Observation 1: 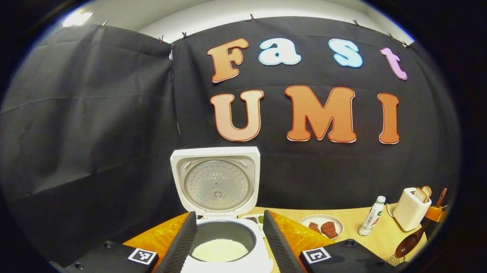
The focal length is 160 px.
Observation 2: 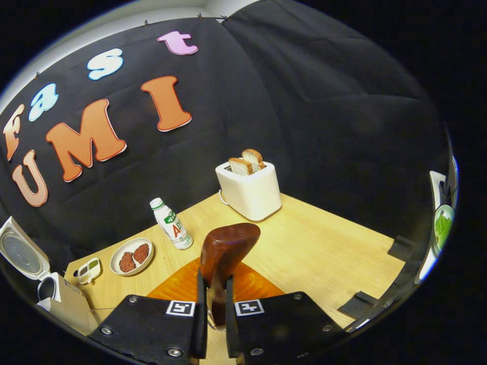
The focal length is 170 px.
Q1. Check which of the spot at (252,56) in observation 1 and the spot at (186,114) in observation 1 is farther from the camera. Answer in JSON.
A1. {"result": "spot at (186,114) in observation 1"}

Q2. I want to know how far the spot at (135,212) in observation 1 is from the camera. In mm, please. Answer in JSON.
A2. {"result_mm": 582}

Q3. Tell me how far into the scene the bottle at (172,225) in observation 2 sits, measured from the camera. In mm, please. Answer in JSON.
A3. {"result_mm": 397}

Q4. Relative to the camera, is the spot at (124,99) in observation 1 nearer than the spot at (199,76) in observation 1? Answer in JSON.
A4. {"result": true}

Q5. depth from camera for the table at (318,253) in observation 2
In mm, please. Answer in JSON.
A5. {"result_mm": 309}

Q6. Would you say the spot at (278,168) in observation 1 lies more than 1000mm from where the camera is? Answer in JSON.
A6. {"result": false}

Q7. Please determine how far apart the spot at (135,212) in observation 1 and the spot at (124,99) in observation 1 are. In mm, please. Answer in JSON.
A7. {"result_mm": 699}

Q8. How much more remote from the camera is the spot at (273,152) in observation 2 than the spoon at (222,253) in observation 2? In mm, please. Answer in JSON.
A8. {"result_mm": 827}

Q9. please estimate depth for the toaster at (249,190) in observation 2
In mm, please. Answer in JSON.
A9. {"result_mm": 410}

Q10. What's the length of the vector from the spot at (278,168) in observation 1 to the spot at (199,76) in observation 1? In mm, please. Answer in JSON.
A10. {"result_mm": 821}

